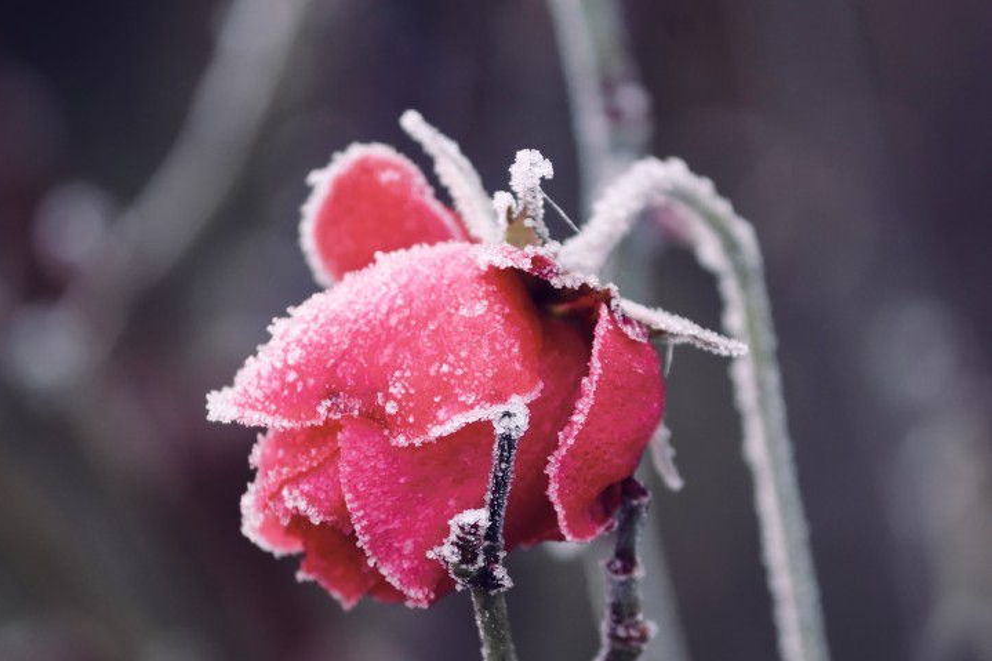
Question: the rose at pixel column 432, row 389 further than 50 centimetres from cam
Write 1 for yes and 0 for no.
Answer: 0

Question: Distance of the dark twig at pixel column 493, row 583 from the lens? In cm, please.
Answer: 19.8 centimetres

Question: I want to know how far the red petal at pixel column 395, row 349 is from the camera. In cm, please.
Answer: 20.8 centimetres

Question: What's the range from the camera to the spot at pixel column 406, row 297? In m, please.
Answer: 0.211 metres

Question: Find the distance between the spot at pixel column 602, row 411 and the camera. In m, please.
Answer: 0.209 metres

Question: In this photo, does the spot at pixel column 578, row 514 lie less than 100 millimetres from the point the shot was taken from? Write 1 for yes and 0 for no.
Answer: 0

